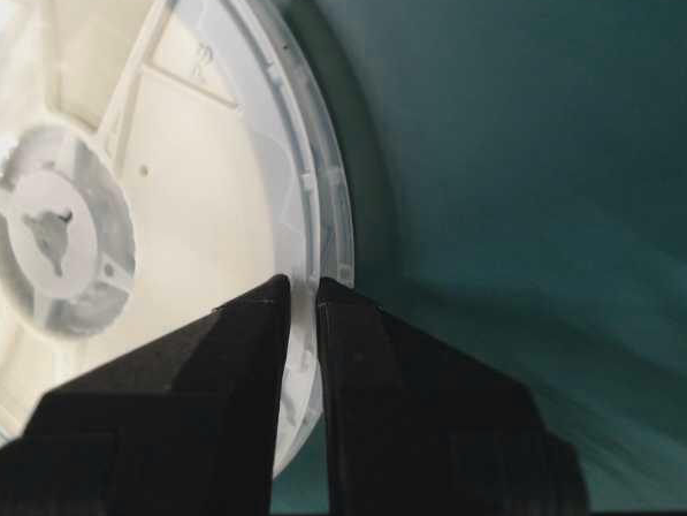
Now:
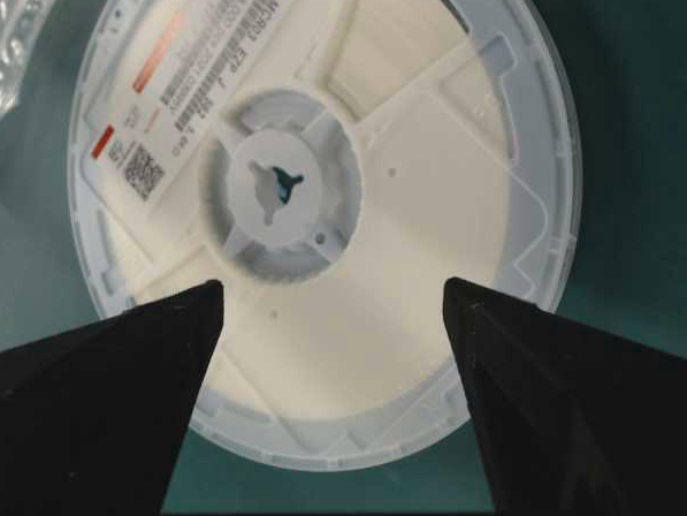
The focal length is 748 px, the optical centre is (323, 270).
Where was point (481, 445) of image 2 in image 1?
on the gripper
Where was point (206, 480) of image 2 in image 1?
out of view
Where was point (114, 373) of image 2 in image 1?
on the gripper
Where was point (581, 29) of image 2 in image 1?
out of view
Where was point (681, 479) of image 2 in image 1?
on the gripper
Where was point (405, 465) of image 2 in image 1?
out of view
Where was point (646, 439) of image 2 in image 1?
on the gripper
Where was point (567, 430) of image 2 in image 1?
on the gripper
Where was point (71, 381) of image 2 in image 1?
on the gripper
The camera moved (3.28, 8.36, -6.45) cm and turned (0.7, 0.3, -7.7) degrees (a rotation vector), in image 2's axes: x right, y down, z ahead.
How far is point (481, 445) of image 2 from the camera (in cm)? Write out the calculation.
In image 1: it moves with the camera, so can't triangulate
Estimated depth ≈ 12.8 cm
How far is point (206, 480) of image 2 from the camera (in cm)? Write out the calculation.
In image 1: out of view, so can't triangulate
Estimated depth ≈ 27.2 cm
